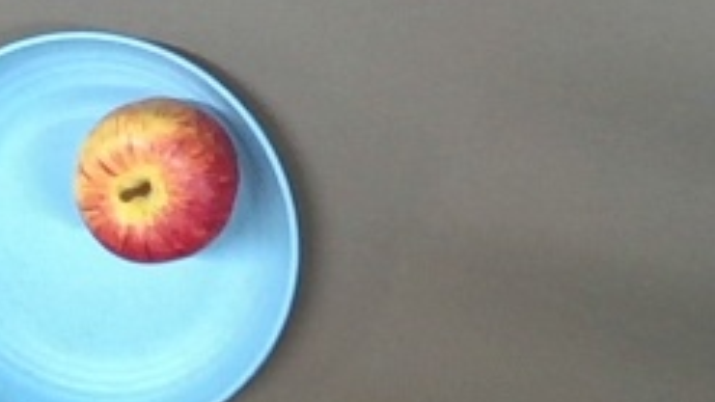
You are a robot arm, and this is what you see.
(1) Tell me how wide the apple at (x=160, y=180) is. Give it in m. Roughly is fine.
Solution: 0.07 m
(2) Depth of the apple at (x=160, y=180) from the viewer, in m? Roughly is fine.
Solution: 0.49 m
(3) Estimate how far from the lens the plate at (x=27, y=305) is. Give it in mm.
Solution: 560 mm
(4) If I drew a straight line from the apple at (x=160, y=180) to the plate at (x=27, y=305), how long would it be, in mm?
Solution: 126 mm
